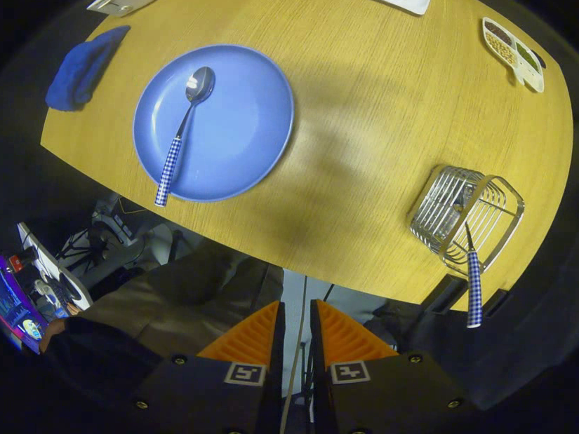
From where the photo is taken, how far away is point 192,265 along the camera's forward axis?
1.671 ft

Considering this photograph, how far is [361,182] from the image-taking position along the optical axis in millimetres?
247

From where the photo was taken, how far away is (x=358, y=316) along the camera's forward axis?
46.50 inches

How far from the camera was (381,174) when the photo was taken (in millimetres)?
242

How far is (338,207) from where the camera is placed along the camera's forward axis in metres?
0.25

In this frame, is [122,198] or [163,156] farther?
[122,198]

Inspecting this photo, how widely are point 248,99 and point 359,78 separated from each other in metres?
0.13

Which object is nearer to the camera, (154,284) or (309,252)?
(309,252)

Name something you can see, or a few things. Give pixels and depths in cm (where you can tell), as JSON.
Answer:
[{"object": "wire cutlery holder", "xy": [463, 214]}, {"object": "fork", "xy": [473, 281], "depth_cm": 15.0}, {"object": "blue cloth", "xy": [83, 69]}, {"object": "spoon", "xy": [184, 127], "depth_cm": 22.4}, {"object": "blue plate", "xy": [245, 127], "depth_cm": 23.3}, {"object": "table", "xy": [379, 113], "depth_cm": 21.8}]

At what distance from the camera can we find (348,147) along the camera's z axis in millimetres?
236

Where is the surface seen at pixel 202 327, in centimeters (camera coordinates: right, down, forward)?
(-13.4, 19.1, 29.5)

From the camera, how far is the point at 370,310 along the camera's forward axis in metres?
1.17

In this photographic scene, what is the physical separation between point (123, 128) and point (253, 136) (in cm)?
21.3

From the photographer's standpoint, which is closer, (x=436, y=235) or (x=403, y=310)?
(x=436, y=235)

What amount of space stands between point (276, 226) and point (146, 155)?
19.3cm

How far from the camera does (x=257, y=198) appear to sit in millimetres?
263

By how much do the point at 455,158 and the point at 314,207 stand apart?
0.19 metres

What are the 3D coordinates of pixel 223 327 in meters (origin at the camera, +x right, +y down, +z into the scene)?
(-0.107, 0.203, 0.318)
